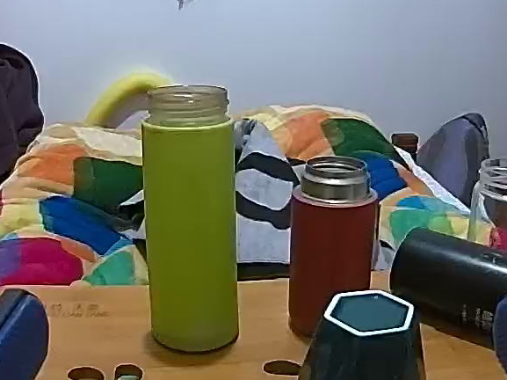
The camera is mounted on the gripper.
required jaw opening for the tall green cup @ (186, 137) (mm) ... 60
distance the colourful quilt @ (54, 221) to the tall green cup @ (186, 137) (mm) ... 536
the tall green cup @ (186, 137) or the colourful quilt @ (54, 221) nearer camera ... tall green cup
